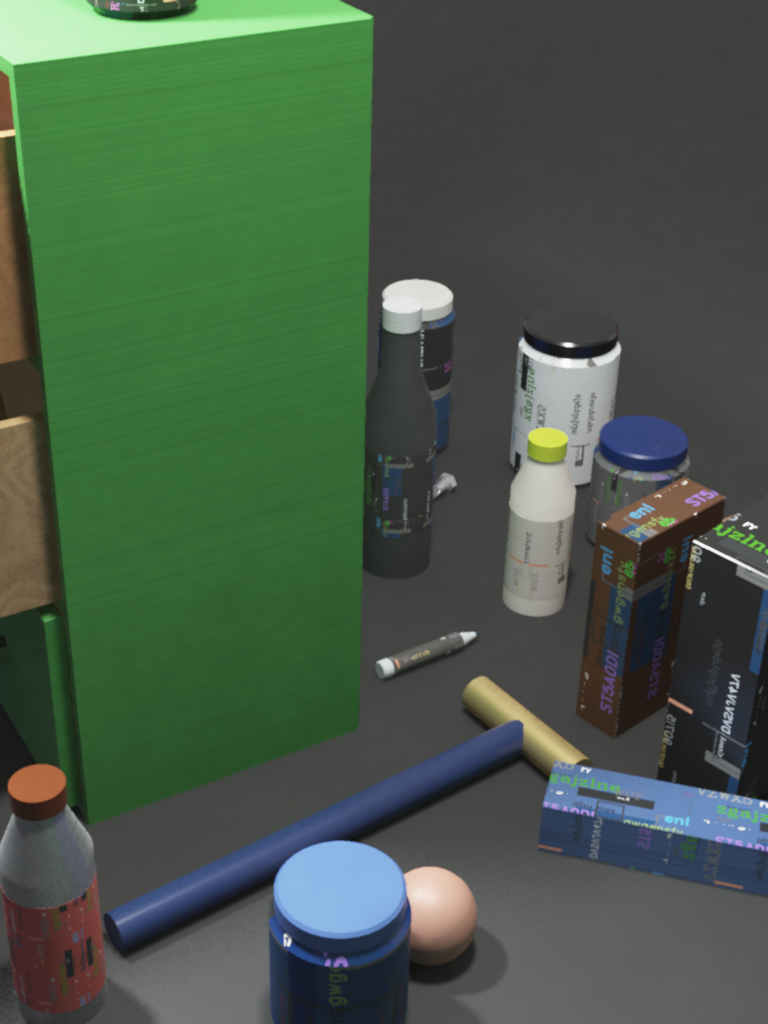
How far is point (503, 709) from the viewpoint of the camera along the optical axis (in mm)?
1110

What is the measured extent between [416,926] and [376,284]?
1015 mm

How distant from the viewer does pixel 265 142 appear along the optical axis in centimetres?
86.5

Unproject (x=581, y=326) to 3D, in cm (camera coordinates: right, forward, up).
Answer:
(17.2, 137.4, 16.2)

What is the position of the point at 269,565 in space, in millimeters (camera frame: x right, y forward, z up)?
(-73, 1011, -34)

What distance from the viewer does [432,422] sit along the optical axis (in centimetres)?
123.0

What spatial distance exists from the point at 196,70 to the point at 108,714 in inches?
16.05

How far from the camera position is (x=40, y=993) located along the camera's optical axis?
2.883 ft

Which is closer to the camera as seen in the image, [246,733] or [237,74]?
[237,74]

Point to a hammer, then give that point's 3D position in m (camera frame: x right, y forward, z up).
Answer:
(350,814), at (-0.022, 1.018, -0.195)

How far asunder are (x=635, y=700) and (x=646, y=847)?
14.4 centimetres

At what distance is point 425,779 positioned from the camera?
104.9 centimetres

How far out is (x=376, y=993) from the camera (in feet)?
2.807

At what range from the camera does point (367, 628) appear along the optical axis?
123.1 cm

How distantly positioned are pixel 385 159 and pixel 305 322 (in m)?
1.275

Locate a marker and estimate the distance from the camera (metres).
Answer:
[423,654], 1.184 metres

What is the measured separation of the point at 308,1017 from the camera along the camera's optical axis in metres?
0.862

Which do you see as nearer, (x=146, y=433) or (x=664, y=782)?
(x=146, y=433)

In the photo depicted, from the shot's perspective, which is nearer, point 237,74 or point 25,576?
point 237,74
